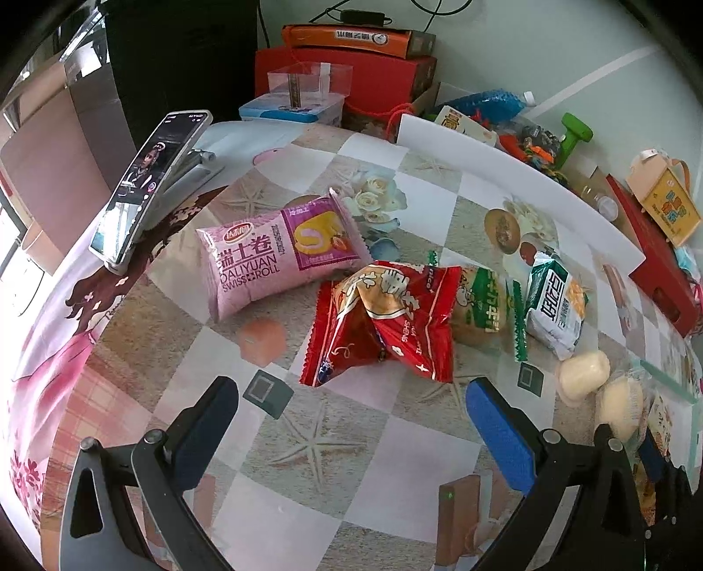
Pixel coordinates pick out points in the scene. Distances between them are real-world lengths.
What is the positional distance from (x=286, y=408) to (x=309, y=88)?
1.528ft

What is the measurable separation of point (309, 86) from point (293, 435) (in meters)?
0.483

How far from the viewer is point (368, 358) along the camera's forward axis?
136mm

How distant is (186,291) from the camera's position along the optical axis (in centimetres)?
14.9

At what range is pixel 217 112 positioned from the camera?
1.149ft

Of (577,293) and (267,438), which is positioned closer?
(267,438)

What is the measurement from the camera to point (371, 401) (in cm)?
14.2

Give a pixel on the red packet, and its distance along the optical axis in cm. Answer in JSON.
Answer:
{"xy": [382, 325], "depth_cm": 11.2}

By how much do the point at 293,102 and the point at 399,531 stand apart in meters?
0.468

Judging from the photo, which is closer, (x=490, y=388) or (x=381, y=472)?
(x=490, y=388)

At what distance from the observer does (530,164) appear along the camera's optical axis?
33.0cm

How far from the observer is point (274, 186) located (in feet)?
0.689

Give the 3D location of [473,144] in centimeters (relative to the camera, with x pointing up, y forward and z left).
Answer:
(18.0, 24.8, -14.1)

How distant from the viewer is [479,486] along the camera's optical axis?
11.9cm

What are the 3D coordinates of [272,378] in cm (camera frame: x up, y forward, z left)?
(-4.3, 14.3, 4.3)

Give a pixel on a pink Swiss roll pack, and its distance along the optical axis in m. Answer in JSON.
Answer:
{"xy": [281, 255], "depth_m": 0.145}

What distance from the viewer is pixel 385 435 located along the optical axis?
0.435 ft

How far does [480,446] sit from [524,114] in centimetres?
61.4

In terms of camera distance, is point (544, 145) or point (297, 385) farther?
point (544, 145)
